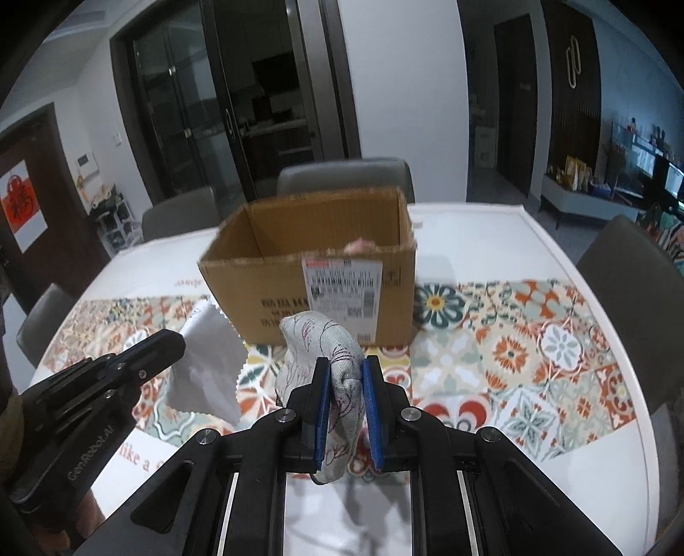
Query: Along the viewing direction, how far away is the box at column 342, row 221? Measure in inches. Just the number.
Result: 14.1
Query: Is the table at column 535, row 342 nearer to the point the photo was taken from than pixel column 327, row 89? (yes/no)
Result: Yes
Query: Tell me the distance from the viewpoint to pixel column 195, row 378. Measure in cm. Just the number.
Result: 15.9
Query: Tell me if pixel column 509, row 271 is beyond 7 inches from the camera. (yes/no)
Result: Yes
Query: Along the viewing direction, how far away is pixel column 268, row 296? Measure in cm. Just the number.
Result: 27.5
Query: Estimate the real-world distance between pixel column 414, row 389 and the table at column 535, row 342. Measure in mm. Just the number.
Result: 184
